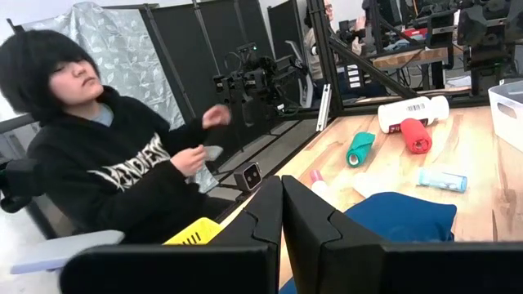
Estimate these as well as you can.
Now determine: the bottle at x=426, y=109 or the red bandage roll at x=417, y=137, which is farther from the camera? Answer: The farther one is the bottle.
